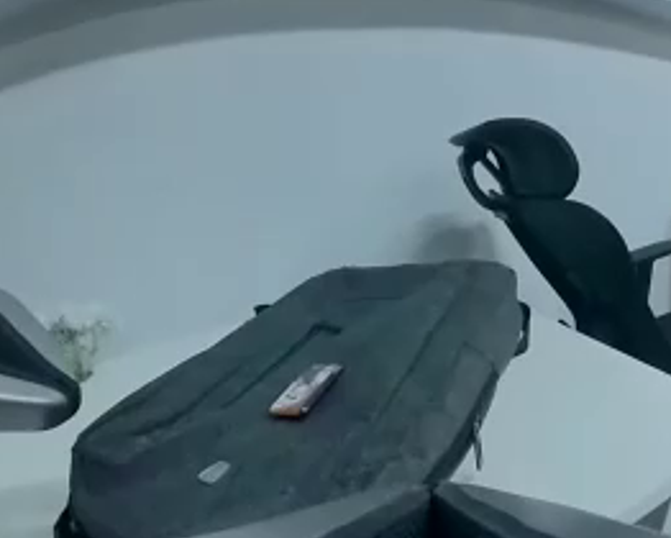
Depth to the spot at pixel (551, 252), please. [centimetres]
approx. 54.9 cm
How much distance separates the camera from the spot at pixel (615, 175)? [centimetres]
approx. 101.6 cm
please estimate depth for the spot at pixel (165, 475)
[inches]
approx. 10.7 in
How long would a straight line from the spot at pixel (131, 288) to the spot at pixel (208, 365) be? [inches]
approx. 19.8 in
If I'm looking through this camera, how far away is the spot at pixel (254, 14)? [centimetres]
approx. 77.7 cm
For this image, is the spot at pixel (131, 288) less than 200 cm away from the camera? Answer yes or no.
yes
